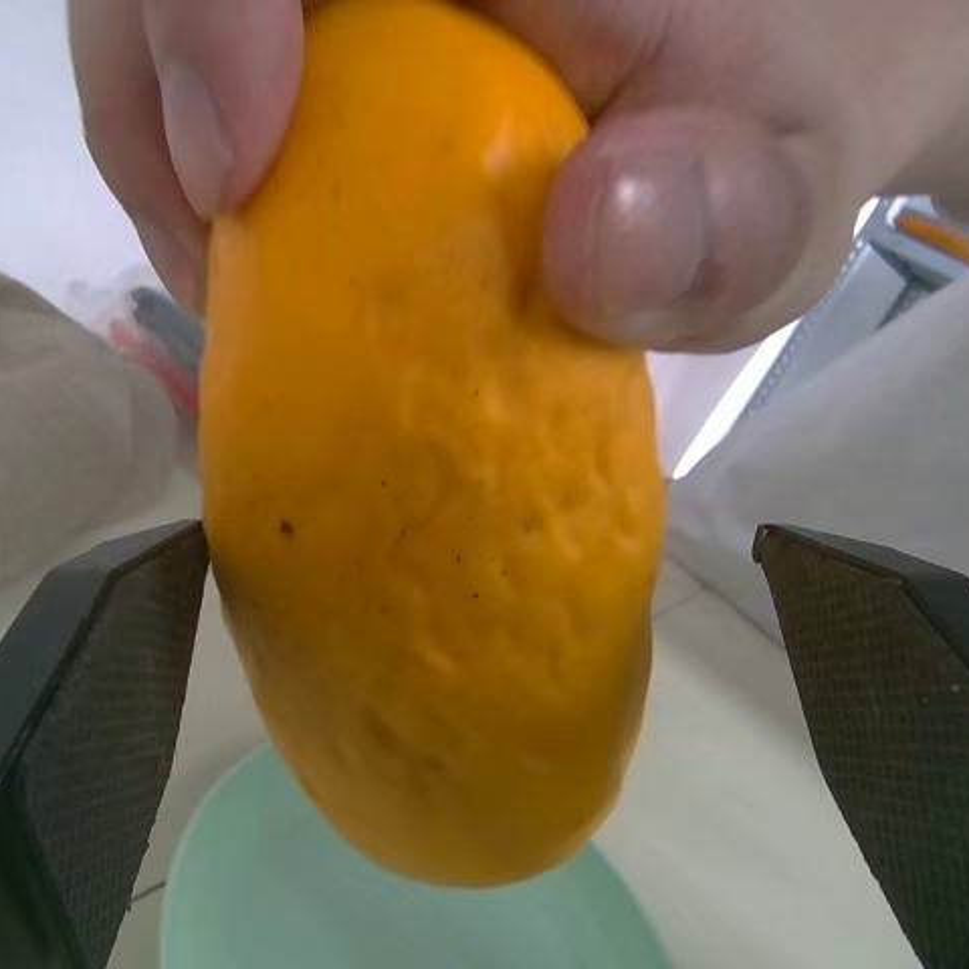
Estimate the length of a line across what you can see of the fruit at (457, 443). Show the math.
Actual size ≈ 4.8 cm
Edges: (200, 443), (655, 443)
Apparent size = 655 - 200 = 455 px
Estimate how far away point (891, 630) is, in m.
0.08
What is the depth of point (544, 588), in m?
0.08
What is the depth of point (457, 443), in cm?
7.1
